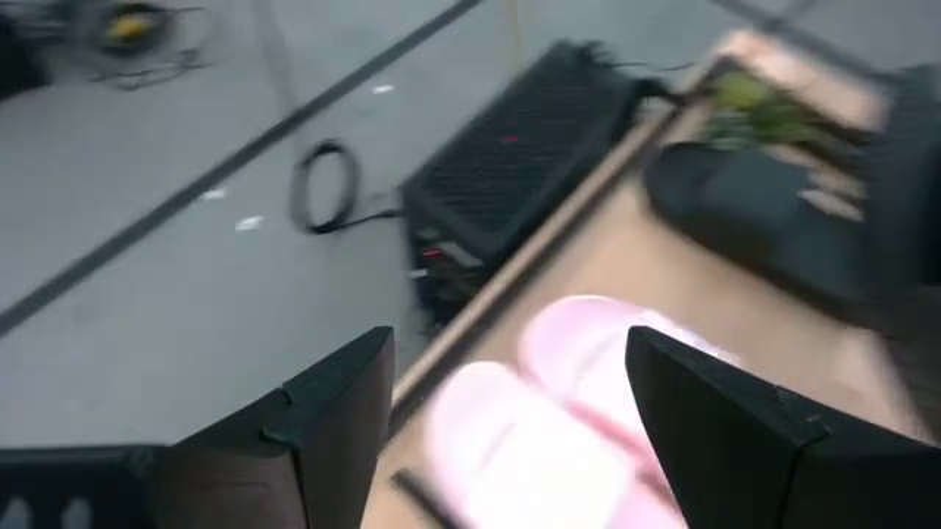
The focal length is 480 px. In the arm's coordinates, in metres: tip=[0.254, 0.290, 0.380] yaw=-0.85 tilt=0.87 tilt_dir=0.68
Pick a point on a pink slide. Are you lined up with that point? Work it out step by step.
Pink slide: pixel (527, 469)
Where the gripper would land if lowered vertically: (477, 468)
Gap right in the image ≈ 0.028 m
Gap up in the image ≈ -0.002 m
Image right, in the arm's axes = (cos(yaw), sin(yaw)) = (cos(-0.85), sin(-0.85)) = (0.660, -0.751)
Image up, in the arm's axes = (-sin(yaw), cos(yaw)) = (0.751, 0.660)
Move = gap right * image right + gap up * image up = 0.028 * (0.660, -0.751) + (-0.002) * (0.751, 0.660) = (0.017, -0.022) m
Target = tip + move = (0.254, 0.290) + (0.017, -0.022) = (0.271, 0.268) m
Distance to move = sqrt(0.017^2 + (-0.022)^2) = 0.028 m
Lined up (within 0.02 m)? 0.028 >= 0.02, so no
